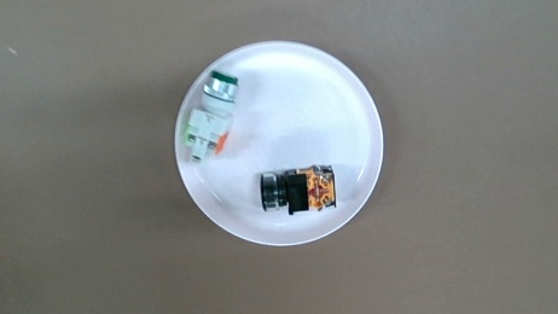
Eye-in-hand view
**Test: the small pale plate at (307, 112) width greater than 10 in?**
No

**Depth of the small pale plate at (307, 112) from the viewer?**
16.7 in

